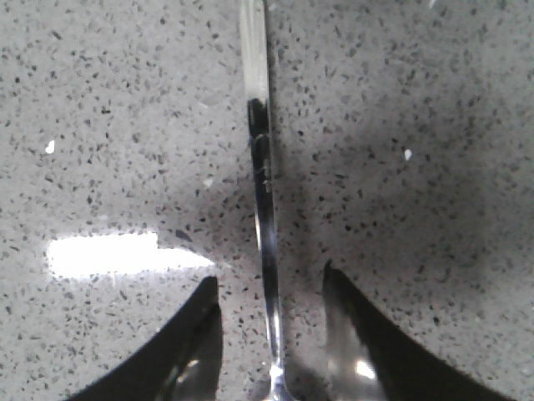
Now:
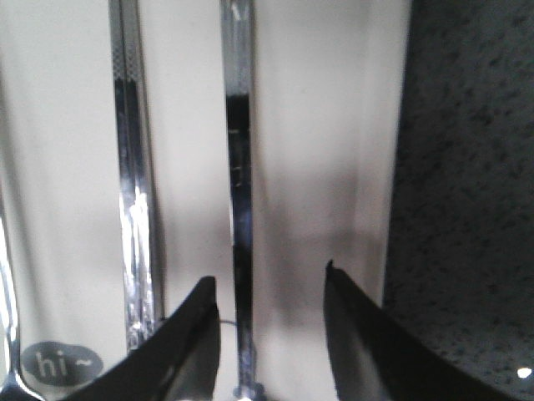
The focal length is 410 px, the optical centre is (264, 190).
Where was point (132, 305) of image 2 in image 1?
out of view
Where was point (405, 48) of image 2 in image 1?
out of view
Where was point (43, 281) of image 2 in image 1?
out of view
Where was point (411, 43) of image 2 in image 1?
out of view
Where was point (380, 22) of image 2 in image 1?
out of view
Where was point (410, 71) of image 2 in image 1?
out of view
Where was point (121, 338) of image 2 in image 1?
out of view
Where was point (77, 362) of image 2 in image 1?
out of view
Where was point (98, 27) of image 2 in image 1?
out of view
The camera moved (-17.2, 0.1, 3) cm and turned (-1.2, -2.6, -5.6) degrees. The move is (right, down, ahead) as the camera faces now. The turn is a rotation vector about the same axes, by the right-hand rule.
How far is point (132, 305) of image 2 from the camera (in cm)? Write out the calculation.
Same point in image 1: out of view, so can't triangulate
Estimated depth ≈ 14.8 cm
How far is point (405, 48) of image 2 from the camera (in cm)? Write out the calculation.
Same point in image 1: out of view, so can't triangulate
Estimated depth ≈ 12.5 cm
